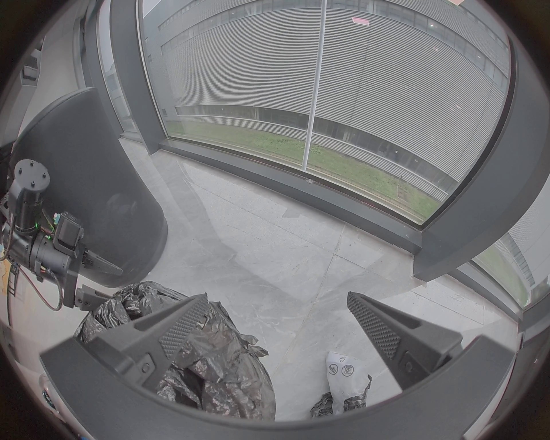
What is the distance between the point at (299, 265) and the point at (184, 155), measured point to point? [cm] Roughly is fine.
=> roughly 75 cm
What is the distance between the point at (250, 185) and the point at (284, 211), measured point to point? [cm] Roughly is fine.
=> roughly 17 cm
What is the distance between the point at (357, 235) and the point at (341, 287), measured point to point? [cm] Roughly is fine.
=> roughly 17 cm
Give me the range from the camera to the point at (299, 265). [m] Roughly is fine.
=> roughly 0.35 m
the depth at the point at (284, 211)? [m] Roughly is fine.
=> roughly 0.46 m
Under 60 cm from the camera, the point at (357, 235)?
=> yep
